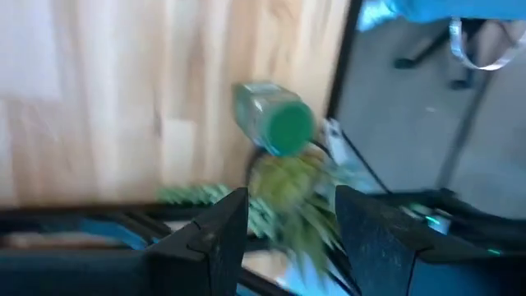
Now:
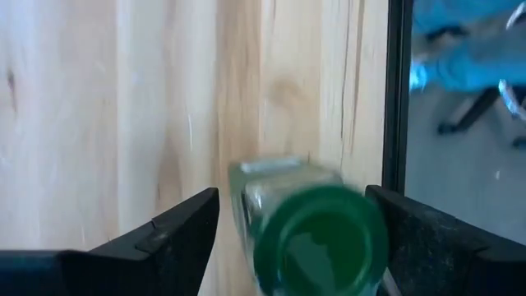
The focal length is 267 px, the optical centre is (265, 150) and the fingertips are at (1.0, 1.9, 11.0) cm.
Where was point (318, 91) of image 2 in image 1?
[301, 10]
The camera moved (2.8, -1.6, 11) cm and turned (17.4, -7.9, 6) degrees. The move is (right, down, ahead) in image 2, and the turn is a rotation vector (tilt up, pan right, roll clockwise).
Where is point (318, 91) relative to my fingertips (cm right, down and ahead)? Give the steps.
Match in image 1: (301, 10)
Lens distortion: small
Without the rotation = (301, 10) rotated by (-17.4, 7.9, -6) degrees = (324, 95)
Disparity in x = 324 − 318 = 6 px, too small to triangulate
Estimated depth ≈ 18.7 cm
Right of the camera = (x − centre x) × depth / focal length = (318 − 265) × 18.7 / 267 = 3.7 cm
Down from the camera = (y − centre y) × depth / focal length = (91 − 150) × 18.7 / 267 = -4.1 cm
Offset = (right, down, depth) − fingertips = (3.7, -4.1, 18.7) − (1.0, 1.9, 11.0) = (2.7, -6.0, 7.7) cm
Between the fingers? no
